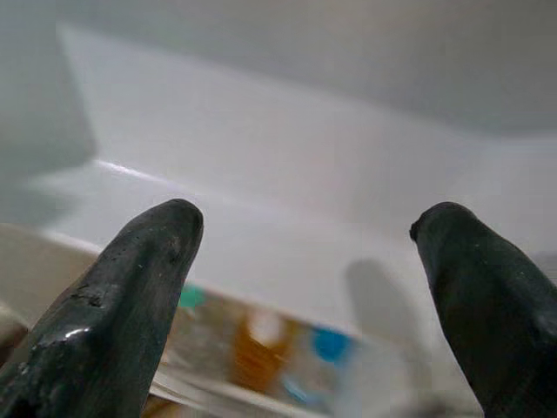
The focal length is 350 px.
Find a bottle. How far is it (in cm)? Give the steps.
Location: (264, 339)
Edges: (234, 341), (286, 358)
Size in pixels = √((286 − 234)² + (358 − 341)²) = 55 px
Real size ≈ 5.9 cm
Distance from the camera = focal length × real size ÷ size in pixels = 350 × 5.9 ÷ 55 = 37.5 cm
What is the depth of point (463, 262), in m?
0.077
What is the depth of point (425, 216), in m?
0.098
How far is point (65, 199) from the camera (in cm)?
23.0
